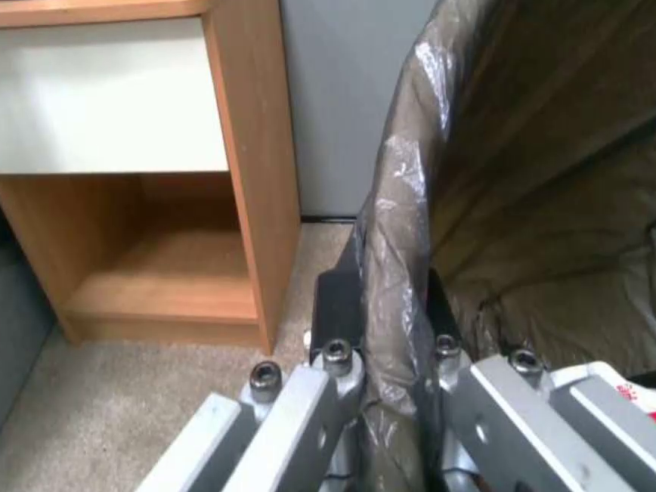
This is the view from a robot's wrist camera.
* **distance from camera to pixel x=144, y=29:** 42.0 cm
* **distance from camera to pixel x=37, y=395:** 62.4 cm
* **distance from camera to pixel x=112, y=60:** 44.2 cm
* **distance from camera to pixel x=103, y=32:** 42.9 cm
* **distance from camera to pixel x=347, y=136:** 78.2 cm
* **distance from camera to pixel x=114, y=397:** 61.3 cm
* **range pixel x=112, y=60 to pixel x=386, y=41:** 45.5 cm
